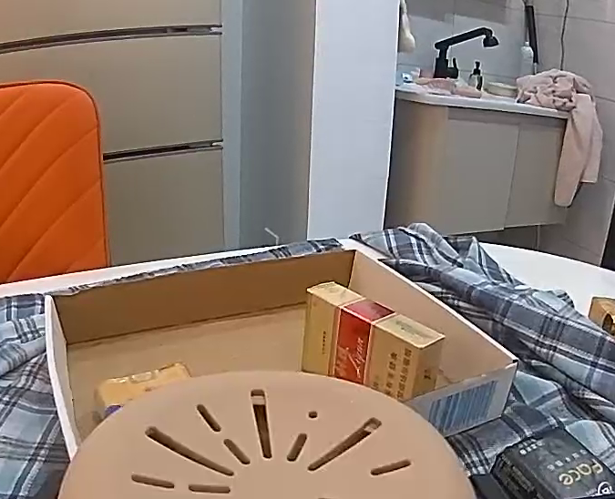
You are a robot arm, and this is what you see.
For this image, determine the depth of the surface at (132,321).

376 millimeters

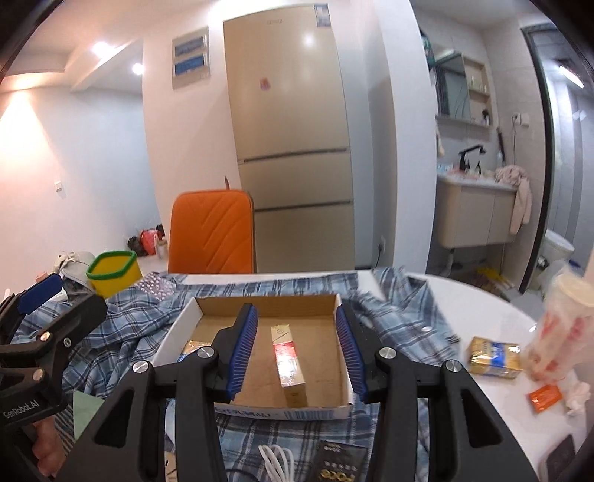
For this image, determine the depth of the surface at (441,204).

1141 millimeters

